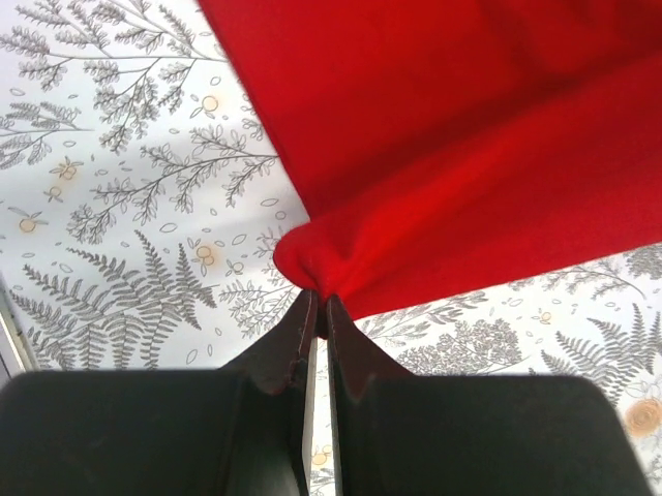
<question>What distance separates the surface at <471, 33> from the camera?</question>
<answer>About 24.4 centimeters</answer>
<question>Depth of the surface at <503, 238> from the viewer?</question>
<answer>About 22.1 centimeters</answer>
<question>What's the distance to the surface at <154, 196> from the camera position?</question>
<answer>About 25.4 centimeters</answer>
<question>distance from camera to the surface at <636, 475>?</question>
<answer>About 2.9 centimeters</answer>
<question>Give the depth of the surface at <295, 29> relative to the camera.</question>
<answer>About 23.9 centimeters</answer>
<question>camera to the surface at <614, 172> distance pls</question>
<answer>About 22.4 centimeters</answer>
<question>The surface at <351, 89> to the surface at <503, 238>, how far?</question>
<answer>About 12.6 centimeters</answer>
